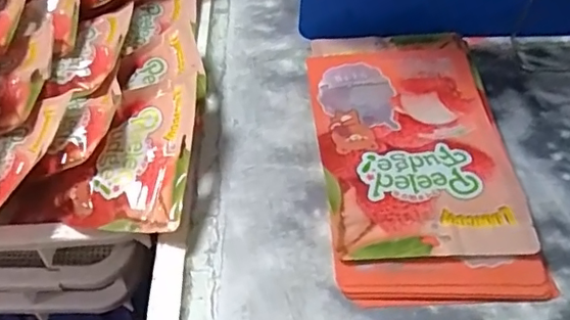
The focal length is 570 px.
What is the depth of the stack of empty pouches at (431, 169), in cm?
51.4
